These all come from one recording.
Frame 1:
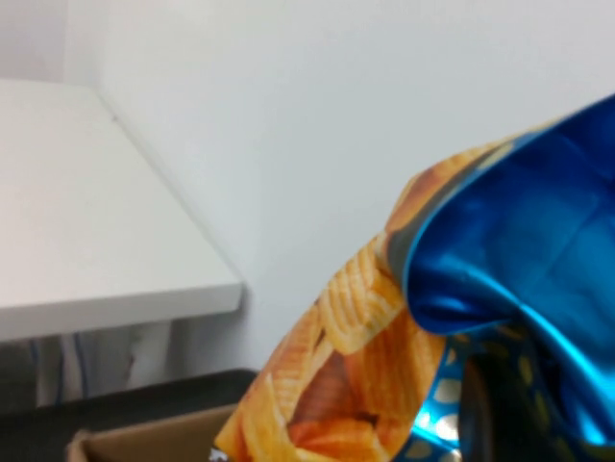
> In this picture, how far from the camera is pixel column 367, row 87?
About 16.2 in
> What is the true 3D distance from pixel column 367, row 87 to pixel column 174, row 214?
About 13.4 in
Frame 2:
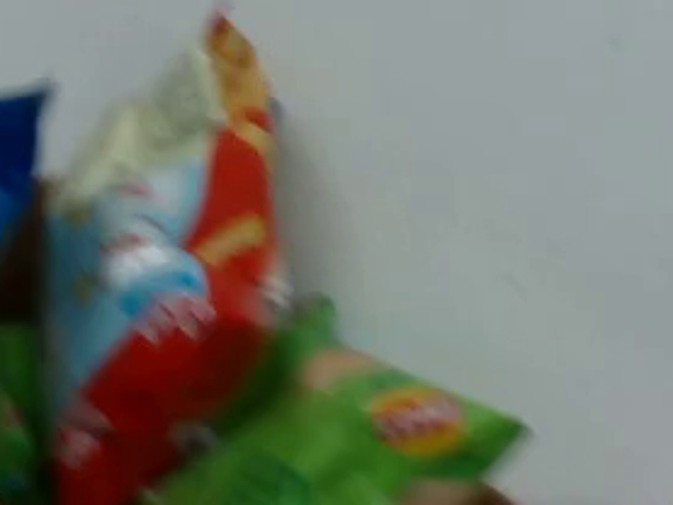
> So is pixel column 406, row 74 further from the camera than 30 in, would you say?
No
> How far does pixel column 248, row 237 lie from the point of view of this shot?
About 22.6 in
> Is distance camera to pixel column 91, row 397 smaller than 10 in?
No
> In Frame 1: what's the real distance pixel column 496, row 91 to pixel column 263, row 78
About 10.0 in
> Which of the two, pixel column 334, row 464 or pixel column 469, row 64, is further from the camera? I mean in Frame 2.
Pixel column 469, row 64
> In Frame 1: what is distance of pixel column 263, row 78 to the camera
About 20.6 in
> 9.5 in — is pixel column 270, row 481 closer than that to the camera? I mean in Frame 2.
No
